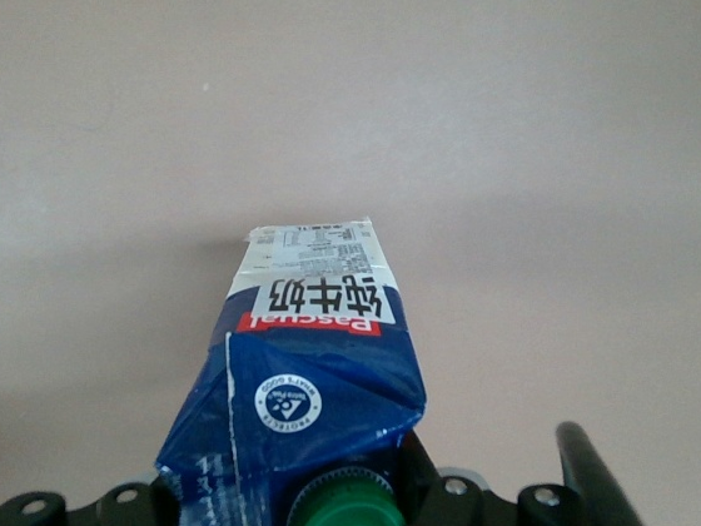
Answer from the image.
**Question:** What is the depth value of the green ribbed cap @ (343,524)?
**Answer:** ~11.2 centimetres

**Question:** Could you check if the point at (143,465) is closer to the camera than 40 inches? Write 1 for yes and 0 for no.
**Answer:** 1

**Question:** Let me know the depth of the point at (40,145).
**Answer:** ~46.2 centimetres

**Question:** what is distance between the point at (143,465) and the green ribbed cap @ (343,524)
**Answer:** ~49.5 centimetres

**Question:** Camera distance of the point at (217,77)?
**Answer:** ~45.3 centimetres

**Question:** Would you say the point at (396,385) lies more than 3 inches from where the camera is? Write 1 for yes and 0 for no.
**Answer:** 1

